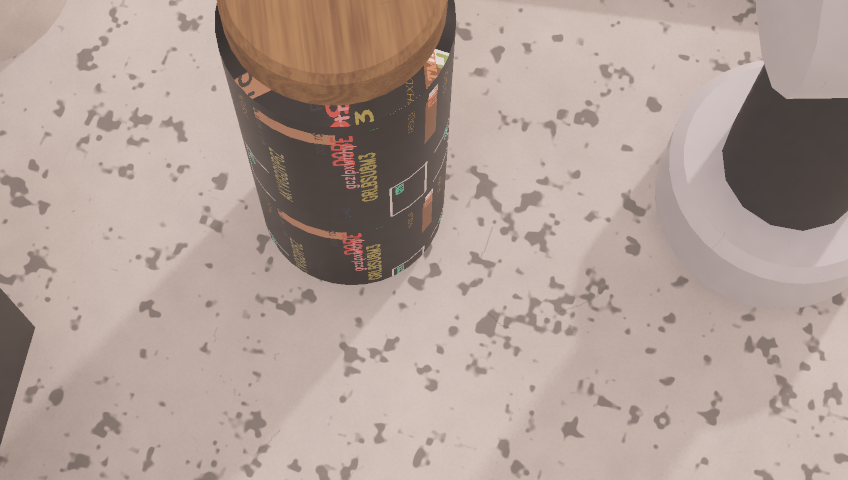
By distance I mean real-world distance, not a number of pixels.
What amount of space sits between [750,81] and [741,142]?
0.136 feet

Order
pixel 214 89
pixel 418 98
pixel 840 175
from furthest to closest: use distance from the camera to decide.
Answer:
pixel 214 89 > pixel 840 175 > pixel 418 98

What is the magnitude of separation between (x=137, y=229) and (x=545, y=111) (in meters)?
0.15

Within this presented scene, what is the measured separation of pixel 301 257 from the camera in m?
0.45

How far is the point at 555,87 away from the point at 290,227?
0.12m

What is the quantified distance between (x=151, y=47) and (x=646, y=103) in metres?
0.18

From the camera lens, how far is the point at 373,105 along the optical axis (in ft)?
1.12

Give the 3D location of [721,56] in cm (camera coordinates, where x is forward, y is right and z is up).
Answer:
(49.5, 10.6, 6.5)

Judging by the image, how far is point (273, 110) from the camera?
13.46 inches

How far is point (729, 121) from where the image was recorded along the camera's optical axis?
0.45 m

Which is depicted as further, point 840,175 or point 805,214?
point 805,214

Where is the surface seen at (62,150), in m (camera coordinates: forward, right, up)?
(0.480, -0.125, 0.031)

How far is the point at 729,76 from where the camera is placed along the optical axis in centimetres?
45.5

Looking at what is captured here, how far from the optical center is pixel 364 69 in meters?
0.32

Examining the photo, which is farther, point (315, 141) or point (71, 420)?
point (71, 420)

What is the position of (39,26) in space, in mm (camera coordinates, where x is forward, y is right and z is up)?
(489, -135, 75)

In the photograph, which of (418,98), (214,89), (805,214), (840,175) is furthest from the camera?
(214,89)

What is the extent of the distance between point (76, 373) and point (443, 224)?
13.1 centimetres

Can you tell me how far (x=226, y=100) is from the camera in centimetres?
48.7

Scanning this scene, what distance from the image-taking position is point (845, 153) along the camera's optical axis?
38.0 cm

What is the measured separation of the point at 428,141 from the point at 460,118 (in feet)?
0.36

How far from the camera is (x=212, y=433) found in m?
0.45

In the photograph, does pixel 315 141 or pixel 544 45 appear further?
pixel 544 45
